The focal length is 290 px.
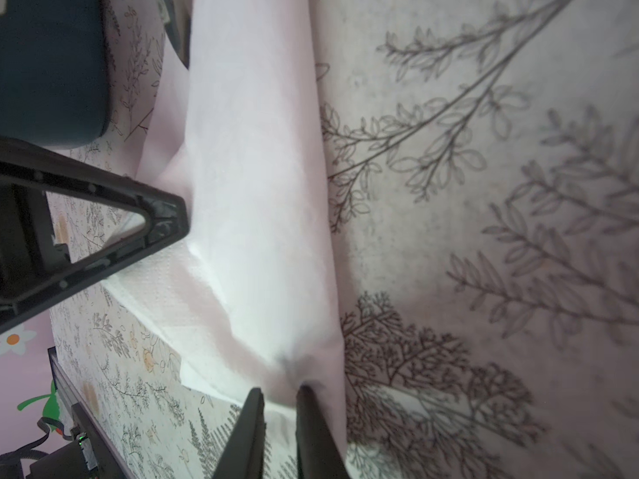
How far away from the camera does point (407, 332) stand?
8.2 centimetres

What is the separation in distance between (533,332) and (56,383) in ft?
2.57

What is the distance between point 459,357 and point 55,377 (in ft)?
2.51

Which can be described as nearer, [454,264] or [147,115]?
[454,264]

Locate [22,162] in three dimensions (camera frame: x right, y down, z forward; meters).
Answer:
(-0.092, -0.022, 0.078)

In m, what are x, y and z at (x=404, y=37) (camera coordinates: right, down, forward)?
(0.019, -0.045, 0.072)

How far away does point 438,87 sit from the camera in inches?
2.76

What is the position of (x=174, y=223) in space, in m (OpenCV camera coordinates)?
(-0.057, -0.006, 0.108)

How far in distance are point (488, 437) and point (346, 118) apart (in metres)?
0.08

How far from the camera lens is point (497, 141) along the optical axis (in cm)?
6.6

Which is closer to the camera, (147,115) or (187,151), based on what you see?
(187,151)

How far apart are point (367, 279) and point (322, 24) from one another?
0.226 feet

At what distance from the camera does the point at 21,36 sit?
127mm

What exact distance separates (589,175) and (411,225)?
3.2cm

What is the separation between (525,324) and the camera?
0.223ft

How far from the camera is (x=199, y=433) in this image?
16.7 centimetres

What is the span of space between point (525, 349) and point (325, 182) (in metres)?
0.06

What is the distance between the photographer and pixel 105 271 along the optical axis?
96 millimetres

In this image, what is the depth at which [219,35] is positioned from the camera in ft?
0.28

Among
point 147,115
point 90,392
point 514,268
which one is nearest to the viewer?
point 514,268

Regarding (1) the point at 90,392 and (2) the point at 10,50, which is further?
(1) the point at 90,392

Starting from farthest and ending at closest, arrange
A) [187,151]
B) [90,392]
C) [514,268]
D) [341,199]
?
[90,392] > [187,151] > [341,199] > [514,268]

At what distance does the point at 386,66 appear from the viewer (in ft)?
0.25
